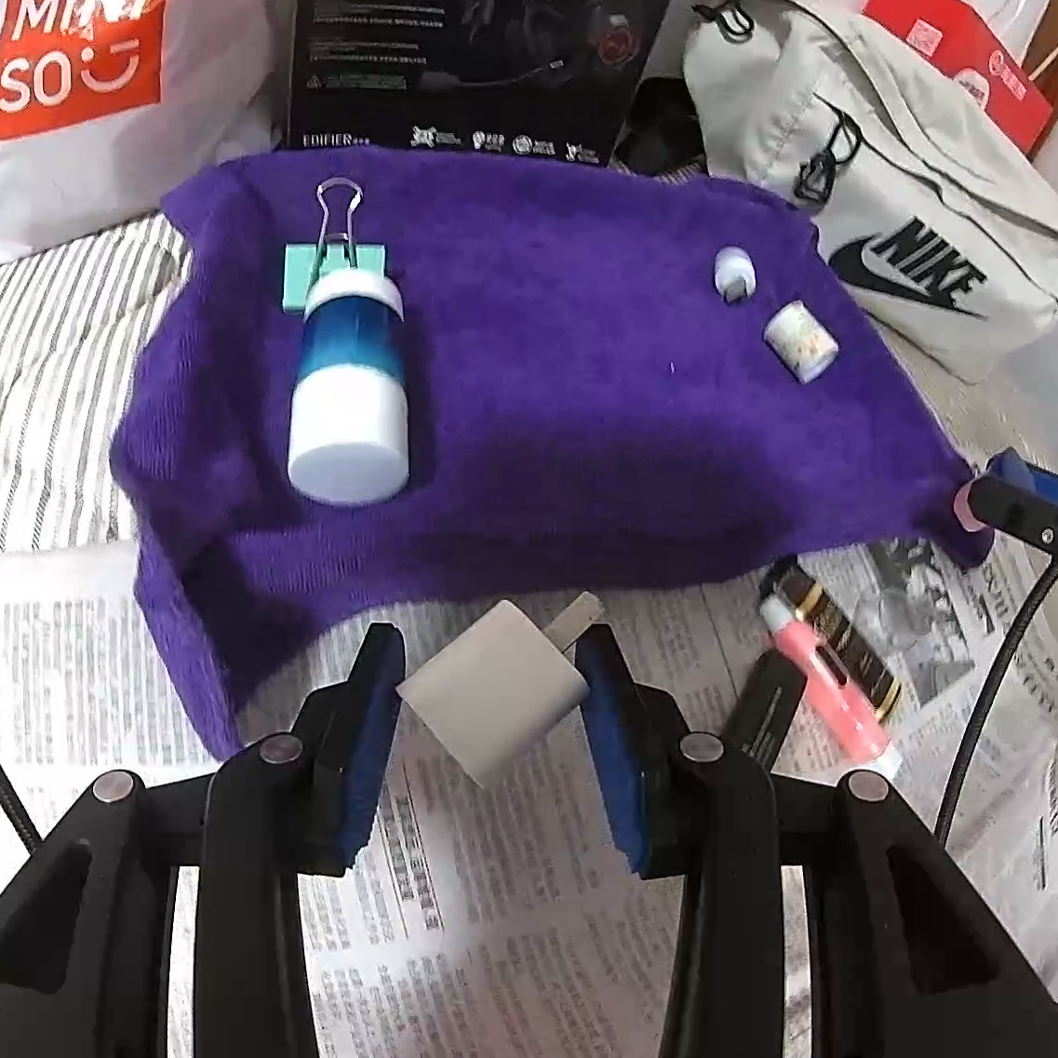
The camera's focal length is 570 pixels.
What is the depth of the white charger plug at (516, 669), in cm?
10.4
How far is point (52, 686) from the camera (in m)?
0.127
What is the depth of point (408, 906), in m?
0.123
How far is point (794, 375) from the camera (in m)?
0.261
